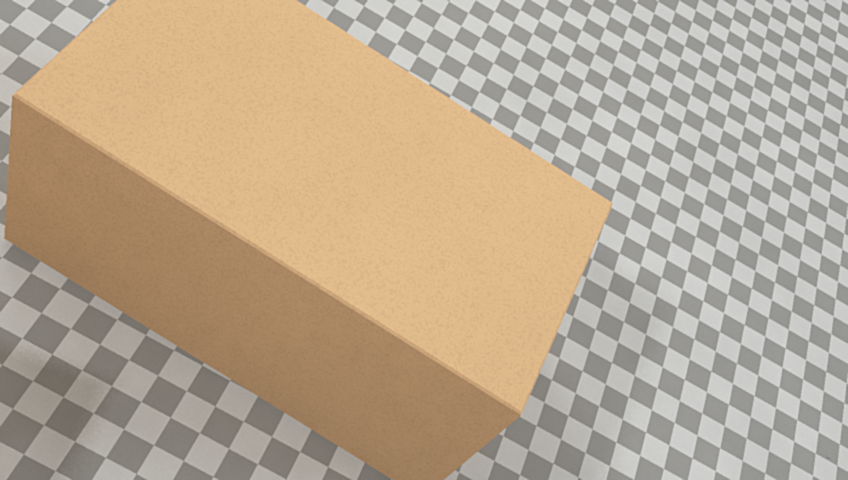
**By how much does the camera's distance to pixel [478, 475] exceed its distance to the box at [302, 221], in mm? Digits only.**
78

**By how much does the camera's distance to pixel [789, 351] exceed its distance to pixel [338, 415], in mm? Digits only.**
131

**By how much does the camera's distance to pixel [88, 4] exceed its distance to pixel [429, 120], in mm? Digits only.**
85

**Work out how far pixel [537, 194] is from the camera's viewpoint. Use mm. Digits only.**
370

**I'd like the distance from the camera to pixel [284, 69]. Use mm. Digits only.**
356

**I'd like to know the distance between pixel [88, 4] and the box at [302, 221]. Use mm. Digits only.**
196

